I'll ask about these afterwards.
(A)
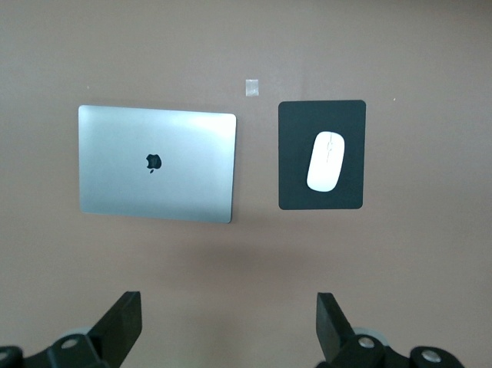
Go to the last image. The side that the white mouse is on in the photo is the right.
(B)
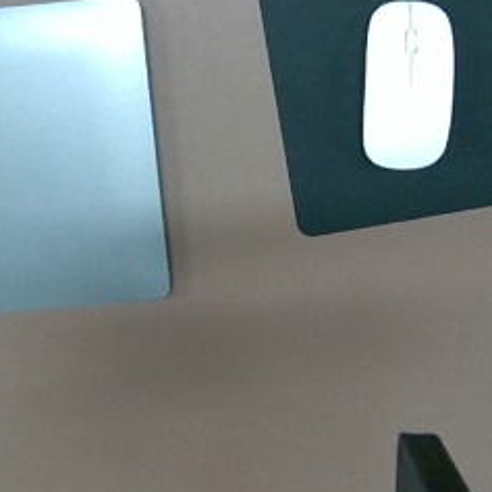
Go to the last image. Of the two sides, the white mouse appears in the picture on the right.
